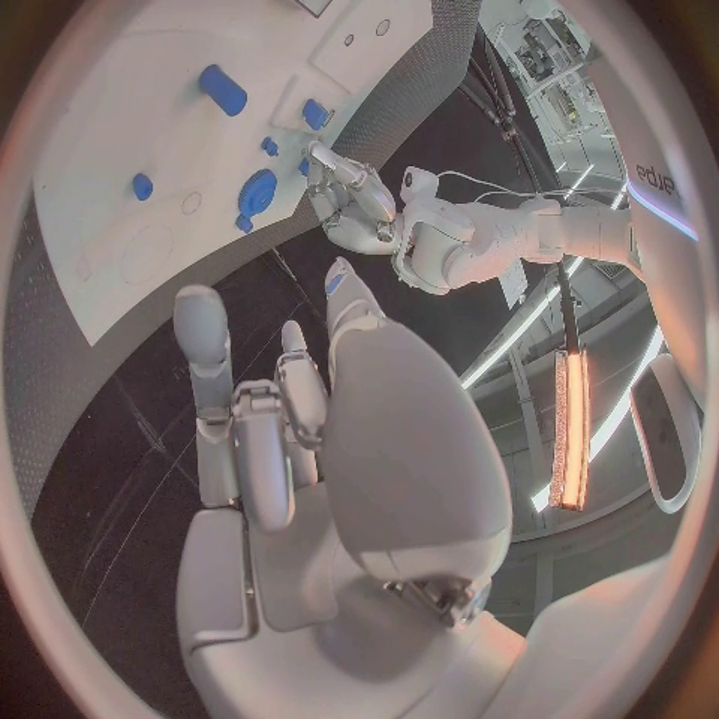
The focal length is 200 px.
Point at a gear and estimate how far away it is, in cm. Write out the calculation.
Pixel: (255, 196)
Opposite edges: (245, 217), (269, 170)
Size in pixels = sqrt((269 - 245)**2 + (217 - 170)**2) = 53 px
Real size ~ 6.1 cm
Distance from the camera = focal length * real size / size in pixels = 200 * 6.1 / 53 = 23.0 cm
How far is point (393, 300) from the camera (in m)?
1.114
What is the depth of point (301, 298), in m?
1.187
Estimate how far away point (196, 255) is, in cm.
21.8
